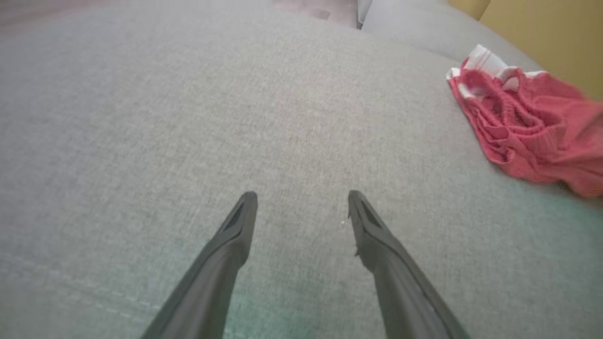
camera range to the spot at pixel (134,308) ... 93mm
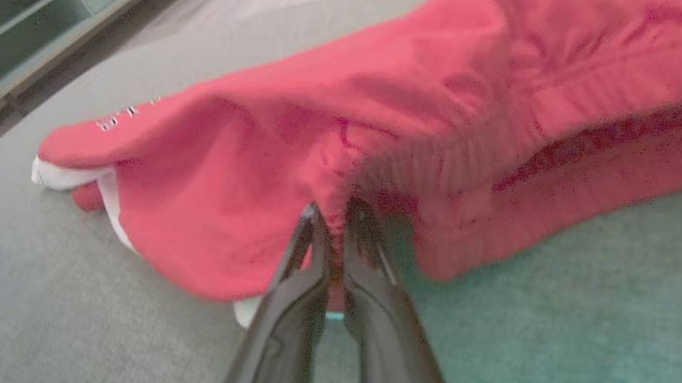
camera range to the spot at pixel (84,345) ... 177mm
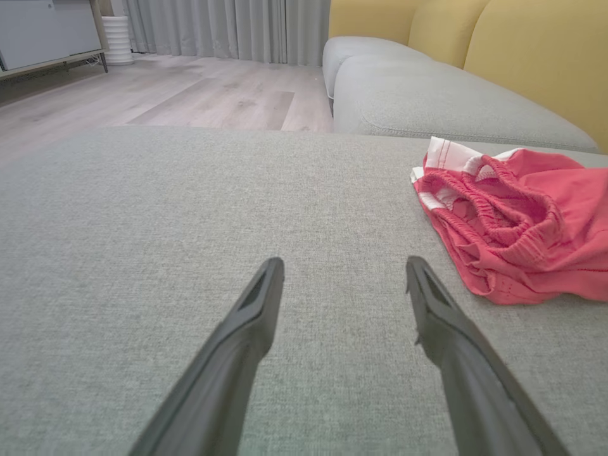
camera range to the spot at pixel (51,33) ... 1994mm
